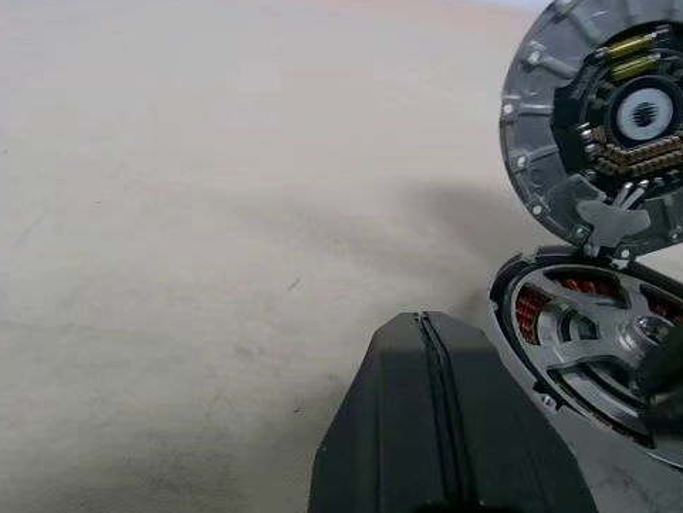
pixel 33,411 or pixel 560,101 farther away: Pixel 560,101
the motor housing at 659,486 observed depth: 0.110 m
distance camera to pixel 216,229: 0.203 m
which nearer pixel 636,284 or pixel 436,398: Pixel 436,398
est. distance the motor housing at 659,486 to pixel 560,101: 0.102 m
camera depth of pixel 102,287: 0.168 m
